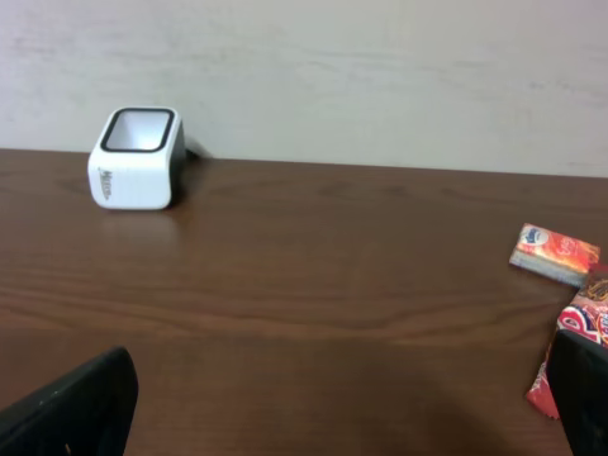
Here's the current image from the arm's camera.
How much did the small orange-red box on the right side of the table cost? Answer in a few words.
Can't tell from the photo.
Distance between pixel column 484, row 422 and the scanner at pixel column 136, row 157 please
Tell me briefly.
Roughly 40.0 cm in a straight line.
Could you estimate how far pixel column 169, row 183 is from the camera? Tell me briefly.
Somewhere near 45.3 cm.
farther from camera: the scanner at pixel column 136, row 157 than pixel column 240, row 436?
Yes.
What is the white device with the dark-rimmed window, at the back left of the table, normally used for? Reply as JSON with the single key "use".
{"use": "It looks like a desktop code scanner, normally used for reading barcodes or QR codes"}
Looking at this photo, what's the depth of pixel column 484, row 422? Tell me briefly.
25.9 cm or so.
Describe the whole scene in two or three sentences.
A dark brown wooden table stands against a pale wall, with a white boxy device near its back left. On the right are a small orange-red box and a red patterned packet, which is partly hidden by a black gripper finger. A second black finger shows at the lower left, and the middle of the table is empty.
